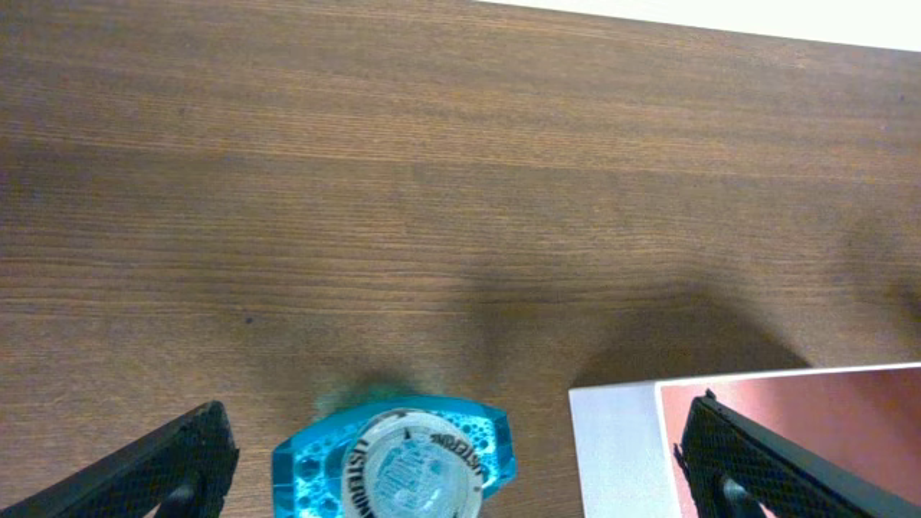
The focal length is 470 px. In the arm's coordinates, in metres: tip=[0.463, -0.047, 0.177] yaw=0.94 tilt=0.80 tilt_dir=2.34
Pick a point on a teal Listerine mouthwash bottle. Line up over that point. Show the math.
Teal Listerine mouthwash bottle: pixel (392, 464)
Where the gripper would land: (447, 424)
Error right in the picture ~ -0.012 m
Error up in the picture ~ -0.009 m
Picture right, in the arm's axes = (cos(yaw), sin(yaw)) = (cos(0.94), sin(0.94)) = (0.590, 0.808)
Picture up, in the arm's axes = (-sin(yaw), cos(yaw)) = (-0.808, 0.590)
Move = error right * picture right + error up * picture up = -0.012 * (0.590, 0.808) + (-0.009) * (-0.808, 0.590) = (0.000, -0.015) m
Target = tip + move = (0.463, -0.047) + (0.000, -0.015) = (0.463, -0.062) m
Length of the move = sqrt(0.000**2 + (-0.015)**2) = 0.015 m
Lined up before moving (within 0.02 m)? 0.015 < 0.02, so yes
